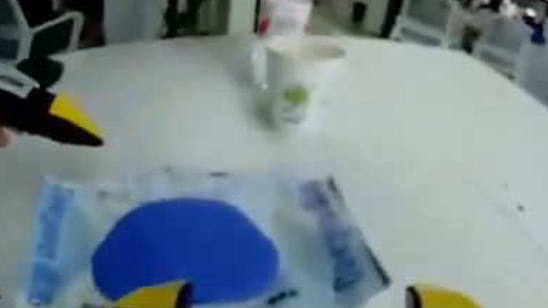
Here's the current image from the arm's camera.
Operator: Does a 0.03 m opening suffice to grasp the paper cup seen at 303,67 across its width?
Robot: no
